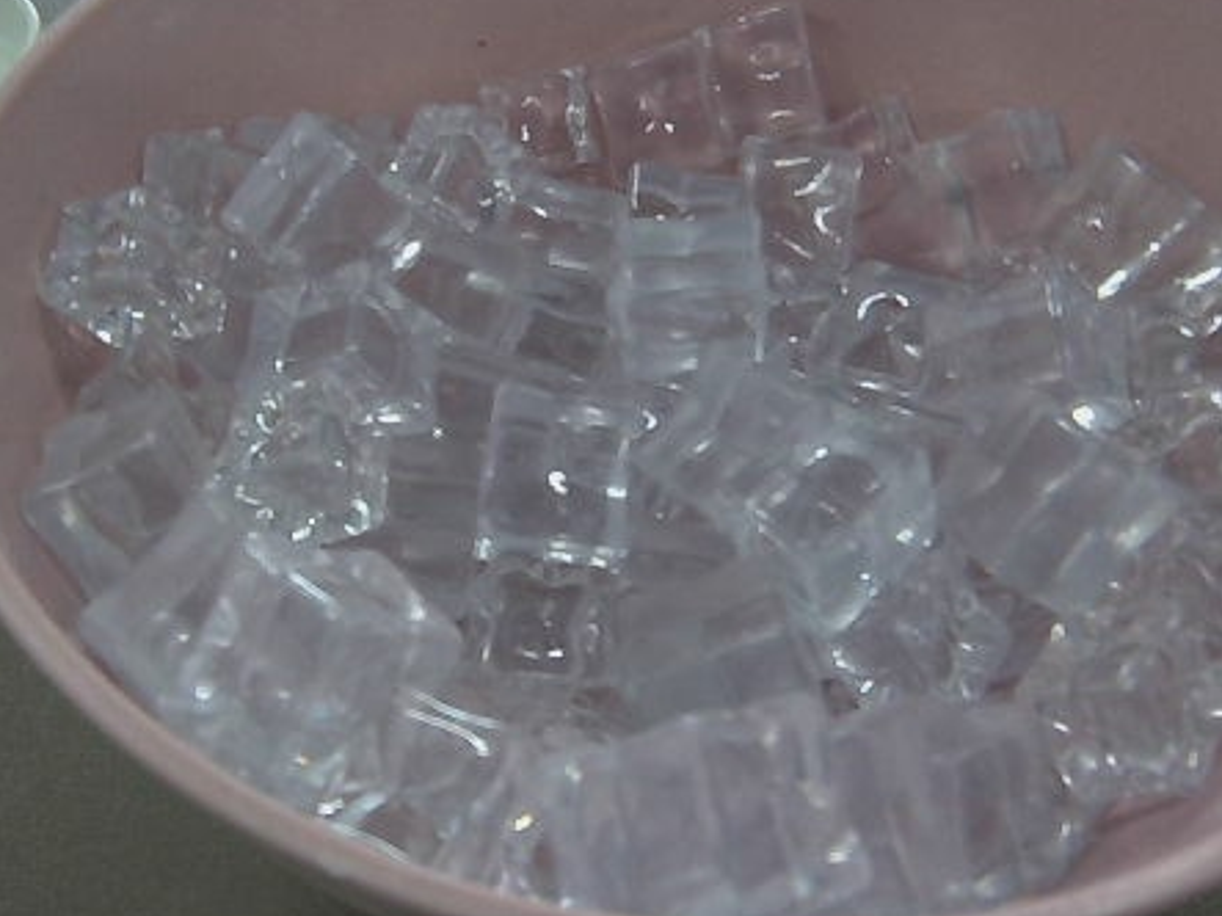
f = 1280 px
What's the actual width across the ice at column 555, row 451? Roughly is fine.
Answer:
2 cm
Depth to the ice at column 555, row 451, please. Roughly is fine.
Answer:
20 cm
